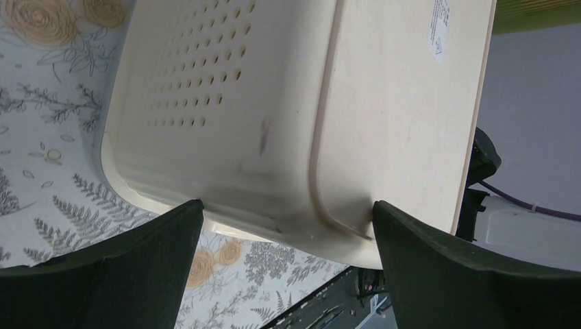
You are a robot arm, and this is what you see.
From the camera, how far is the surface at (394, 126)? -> It's roughly 164 millimetres from the lens.
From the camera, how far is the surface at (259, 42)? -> It's roughly 127 millimetres from the lens.
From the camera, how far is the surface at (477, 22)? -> It's roughly 252 millimetres from the lens.
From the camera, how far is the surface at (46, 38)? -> It's roughly 198 millimetres from the lens.
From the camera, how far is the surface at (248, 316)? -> It's roughly 353 millimetres from the lens.
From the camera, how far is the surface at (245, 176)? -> It's roughly 122 millimetres from the lens.
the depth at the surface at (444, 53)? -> Around 208 millimetres.
